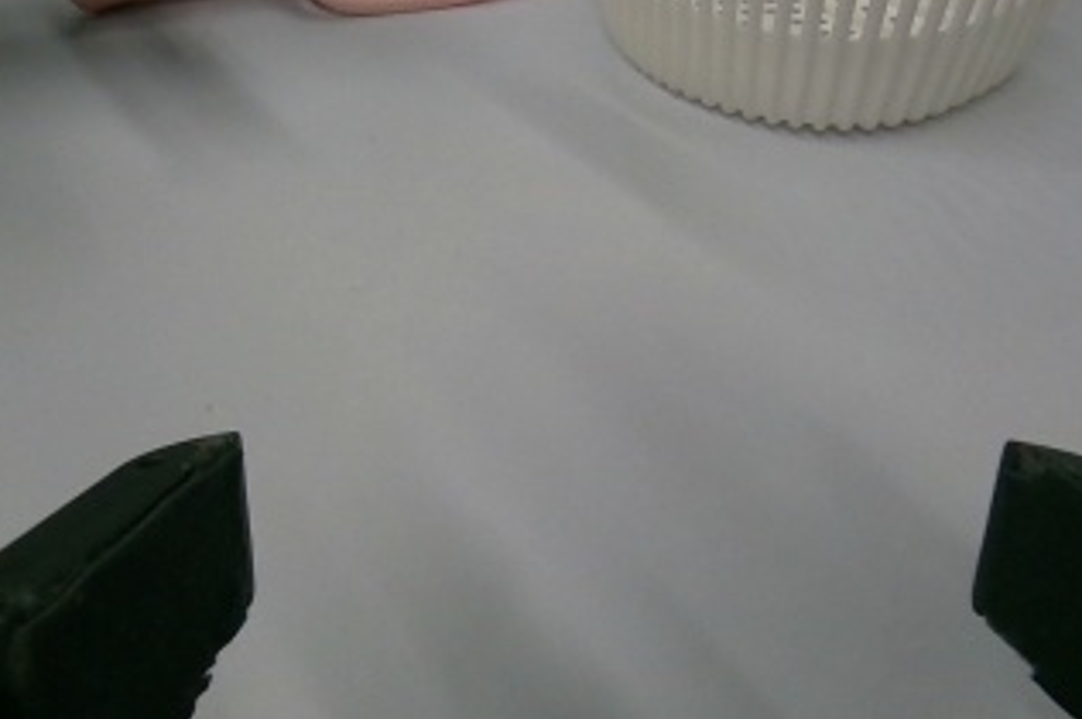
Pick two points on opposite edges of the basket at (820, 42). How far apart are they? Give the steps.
Physical size ≈ 11.7 cm
Edges: (631, 59), (1022, 59)
Size in pixels = 1022 − 631 = 391 px
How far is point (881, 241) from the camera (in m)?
0.20
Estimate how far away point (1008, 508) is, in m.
0.08
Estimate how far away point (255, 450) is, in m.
0.18
